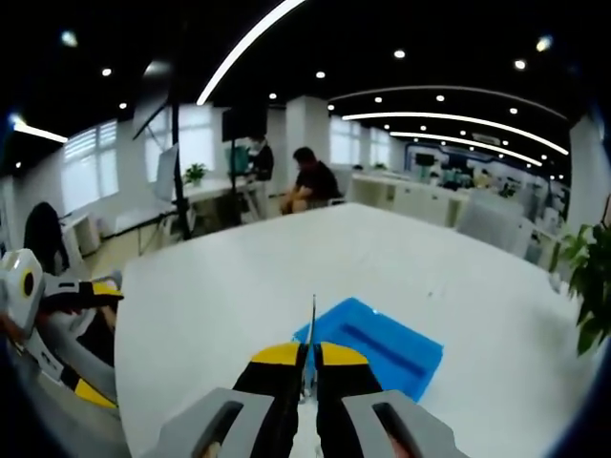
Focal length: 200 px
1. Now determine: point (231, 286) or point (278, 165), which is farther from the camera? Format: JSON
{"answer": "point (278, 165)"}
2. Find the container. Give the pixel, then the depth in centimetres. Format: JSON
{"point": [382, 348], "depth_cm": 26}
3. Compute the norm of the vector from point (174, 309) to point (147, 305). In centimetres, please. Round it. Format: JSON
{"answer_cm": 8}
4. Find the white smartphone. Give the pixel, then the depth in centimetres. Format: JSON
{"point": null, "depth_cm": null}
